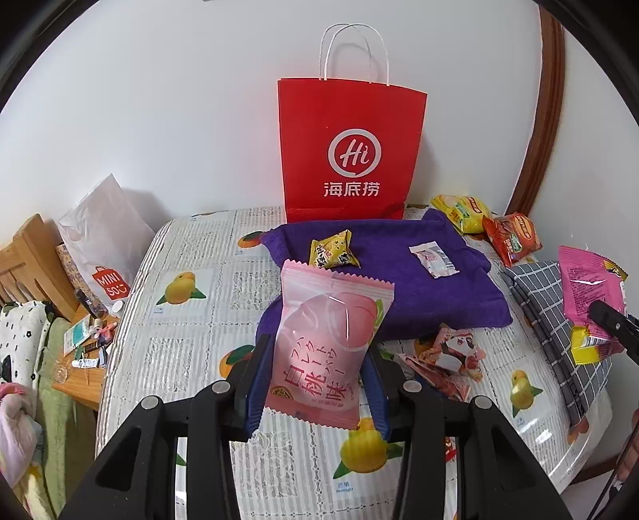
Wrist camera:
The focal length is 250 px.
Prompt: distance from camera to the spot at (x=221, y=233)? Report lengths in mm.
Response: 450 mm.

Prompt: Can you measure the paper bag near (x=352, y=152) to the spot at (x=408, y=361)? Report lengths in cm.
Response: 30.1 cm.

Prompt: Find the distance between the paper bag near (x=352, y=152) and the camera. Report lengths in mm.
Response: 338 mm.

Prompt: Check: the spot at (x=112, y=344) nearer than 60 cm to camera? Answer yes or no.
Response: Yes.

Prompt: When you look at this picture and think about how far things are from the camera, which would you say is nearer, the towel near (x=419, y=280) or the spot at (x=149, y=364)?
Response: The spot at (x=149, y=364).

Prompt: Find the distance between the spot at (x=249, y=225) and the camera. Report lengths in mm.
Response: 467 mm.

